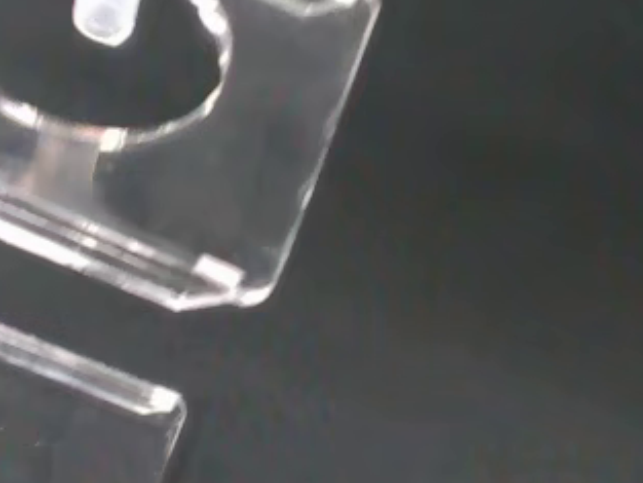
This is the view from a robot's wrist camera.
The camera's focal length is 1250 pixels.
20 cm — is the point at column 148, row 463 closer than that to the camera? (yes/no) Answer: No.
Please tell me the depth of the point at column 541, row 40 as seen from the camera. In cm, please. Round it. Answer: About 54 cm.
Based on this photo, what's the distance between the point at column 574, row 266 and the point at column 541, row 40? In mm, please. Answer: About 117 mm.
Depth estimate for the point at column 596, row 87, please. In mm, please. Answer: About 529 mm.
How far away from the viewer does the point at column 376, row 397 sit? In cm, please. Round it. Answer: About 41 cm.
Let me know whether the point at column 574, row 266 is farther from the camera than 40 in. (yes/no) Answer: No.
